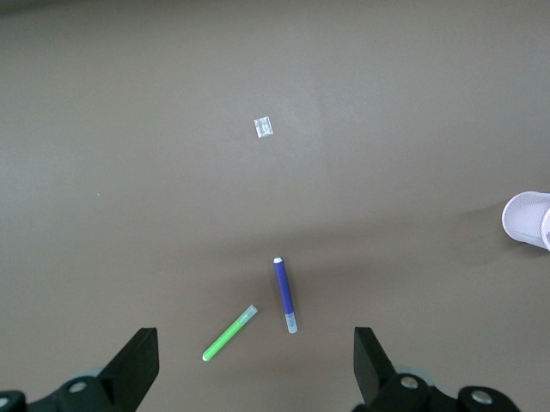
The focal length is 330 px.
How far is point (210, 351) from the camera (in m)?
0.58
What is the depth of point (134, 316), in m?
0.59
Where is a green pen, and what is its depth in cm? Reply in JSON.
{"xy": [220, 342], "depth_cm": 57.7}
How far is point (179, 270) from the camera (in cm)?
57.5
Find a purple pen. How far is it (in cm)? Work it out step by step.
Pixel: (278, 262)
Endpoints: (277, 257), (293, 332)
Apparent size = √((293 − 277)² + (332 − 257)²) = 77 px
Actual size ≈ 13.5 cm
Distance from the camera = focal length × actual size ÷ apparent size = 330 × 13.5 ÷ 77 = 57.9 cm
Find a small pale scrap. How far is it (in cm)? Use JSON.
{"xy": [262, 124], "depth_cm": 53.4}
